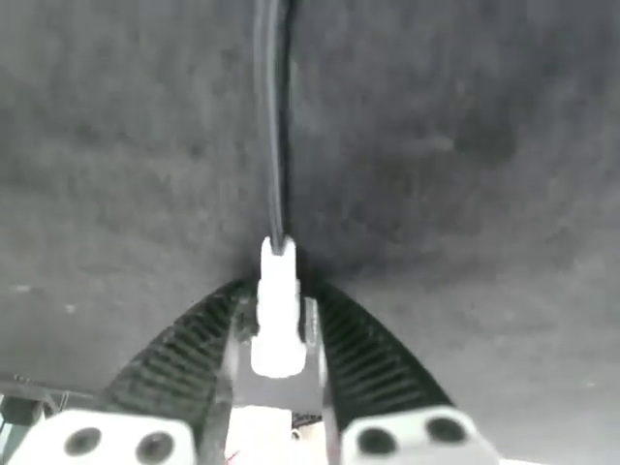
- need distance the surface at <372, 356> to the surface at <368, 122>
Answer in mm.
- 52 mm
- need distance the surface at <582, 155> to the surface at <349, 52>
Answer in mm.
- 47 mm
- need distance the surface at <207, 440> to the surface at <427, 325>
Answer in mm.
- 83 mm
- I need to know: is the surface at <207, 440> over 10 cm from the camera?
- no
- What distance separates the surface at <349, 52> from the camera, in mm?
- 66 mm
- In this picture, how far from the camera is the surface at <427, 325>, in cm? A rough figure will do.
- 14 cm
